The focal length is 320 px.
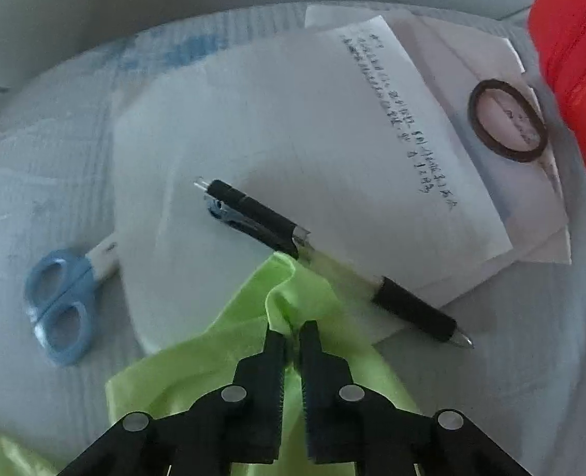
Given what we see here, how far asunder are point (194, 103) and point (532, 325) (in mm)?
219

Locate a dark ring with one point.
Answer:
(509,122)

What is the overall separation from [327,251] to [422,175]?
0.062 metres

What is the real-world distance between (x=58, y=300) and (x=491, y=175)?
0.245 metres

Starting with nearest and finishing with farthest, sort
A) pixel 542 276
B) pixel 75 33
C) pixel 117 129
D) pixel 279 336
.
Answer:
pixel 279 336 → pixel 542 276 → pixel 117 129 → pixel 75 33

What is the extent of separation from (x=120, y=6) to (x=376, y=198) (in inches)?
13.30

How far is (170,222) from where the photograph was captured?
0.478 ft

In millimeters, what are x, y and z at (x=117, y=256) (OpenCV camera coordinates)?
(-90, 9, 145)

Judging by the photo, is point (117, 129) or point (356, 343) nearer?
point (356, 343)

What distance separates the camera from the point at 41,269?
14.9cm

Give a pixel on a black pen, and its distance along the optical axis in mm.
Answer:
[326, 262], 132 mm

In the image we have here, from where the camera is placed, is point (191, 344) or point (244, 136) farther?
point (244, 136)

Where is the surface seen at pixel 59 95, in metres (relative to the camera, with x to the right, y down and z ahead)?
(-0.194, -0.121, 0.192)

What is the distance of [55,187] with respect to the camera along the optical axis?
0.166 metres

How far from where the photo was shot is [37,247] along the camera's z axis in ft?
0.513

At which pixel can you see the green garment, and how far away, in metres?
[299, 293], 0.119 metres

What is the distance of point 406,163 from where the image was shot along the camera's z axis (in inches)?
5.76

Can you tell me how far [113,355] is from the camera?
136 millimetres

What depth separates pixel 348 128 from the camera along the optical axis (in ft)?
0.499

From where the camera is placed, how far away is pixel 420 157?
0.147m
